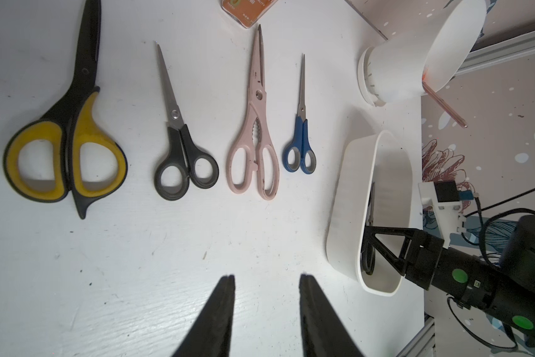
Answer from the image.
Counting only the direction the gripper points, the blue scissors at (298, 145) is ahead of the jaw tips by 224 millimetres.
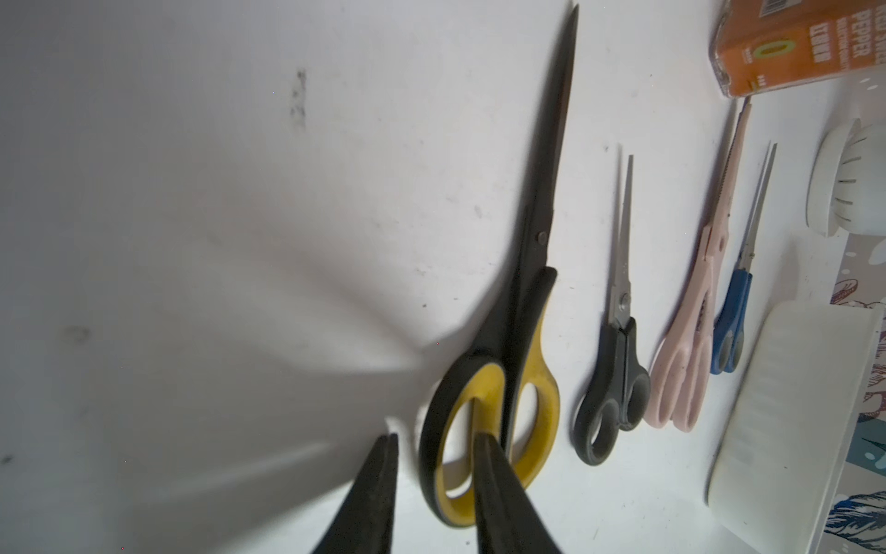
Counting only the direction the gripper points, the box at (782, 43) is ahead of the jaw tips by 115 millimetres.
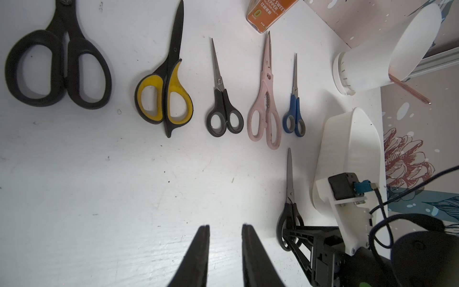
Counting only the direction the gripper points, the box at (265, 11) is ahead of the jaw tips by 262 millimetres.
